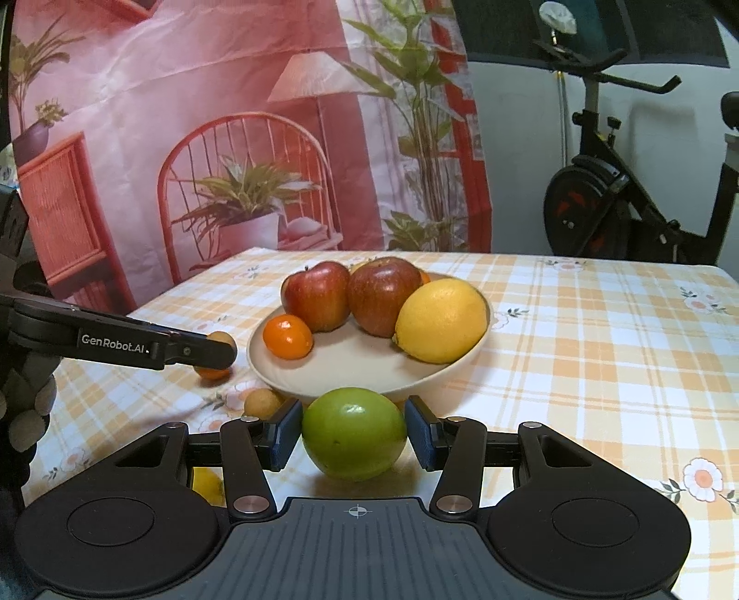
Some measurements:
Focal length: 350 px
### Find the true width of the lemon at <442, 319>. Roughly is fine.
6 cm

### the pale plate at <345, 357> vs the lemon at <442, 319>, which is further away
the pale plate

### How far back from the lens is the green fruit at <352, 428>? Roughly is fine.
12 cm

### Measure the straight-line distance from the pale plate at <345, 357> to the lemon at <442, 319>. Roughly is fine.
9 cm

